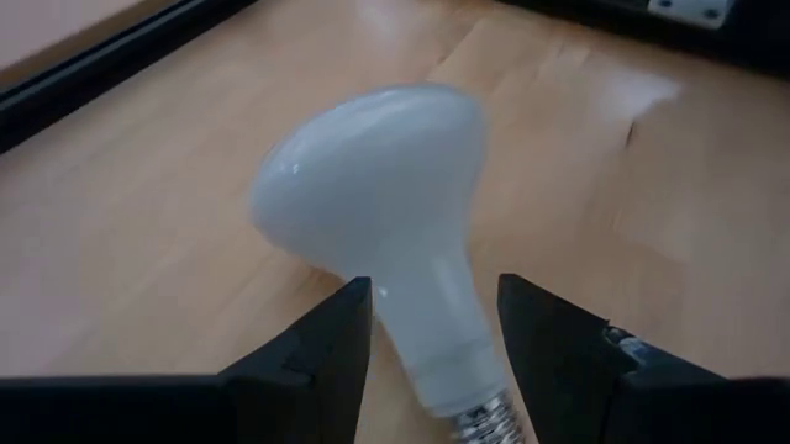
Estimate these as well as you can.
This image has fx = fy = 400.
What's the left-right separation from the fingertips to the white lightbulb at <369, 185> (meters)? My estimate is 0.019 m to the left.
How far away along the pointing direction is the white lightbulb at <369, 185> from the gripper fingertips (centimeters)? Close to 2.7 cm.
